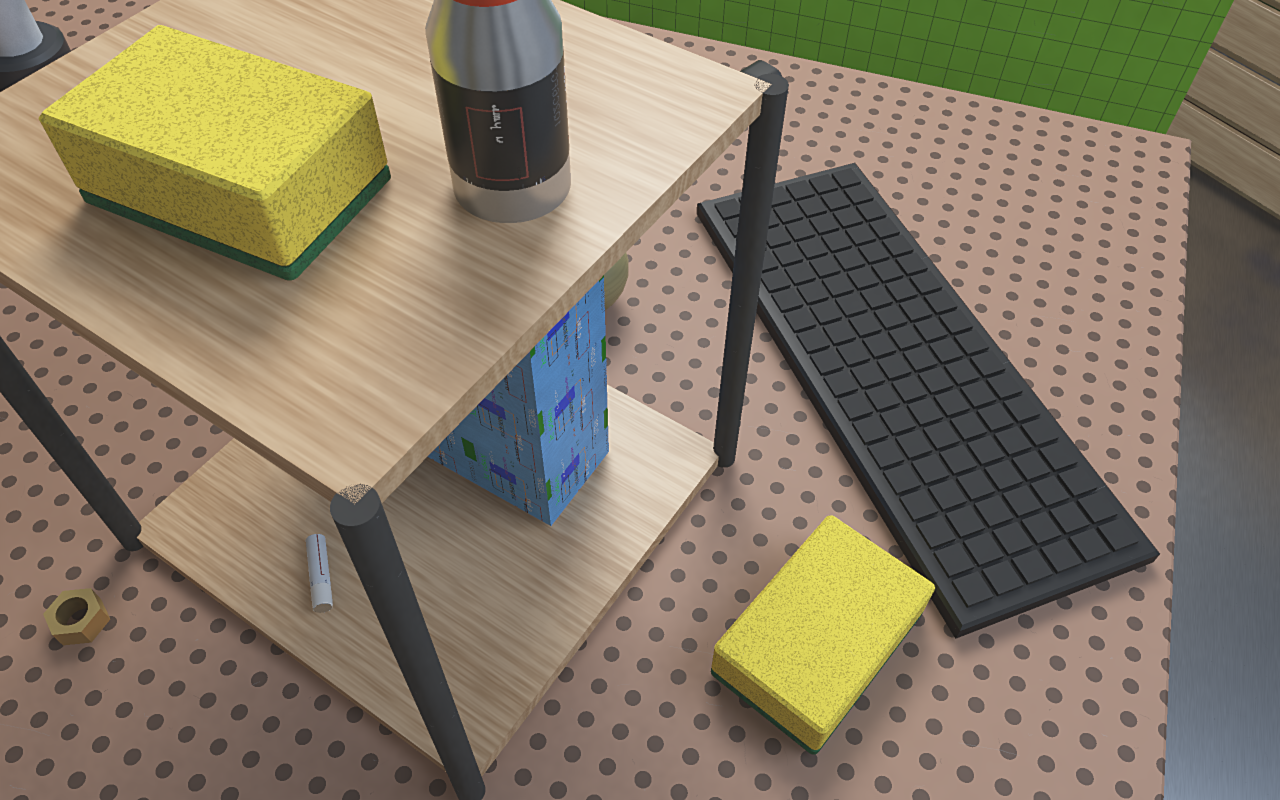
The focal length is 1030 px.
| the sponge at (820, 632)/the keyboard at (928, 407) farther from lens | the keyboard |
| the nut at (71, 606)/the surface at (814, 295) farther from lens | the surface at (814, 295) |
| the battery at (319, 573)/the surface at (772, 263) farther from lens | the surface at (772, 263) |
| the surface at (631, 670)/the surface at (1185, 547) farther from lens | the surface at (1185, 547) |
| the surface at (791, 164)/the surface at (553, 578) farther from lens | the surface at (791, 164) |
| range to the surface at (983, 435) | 24.5 inches |
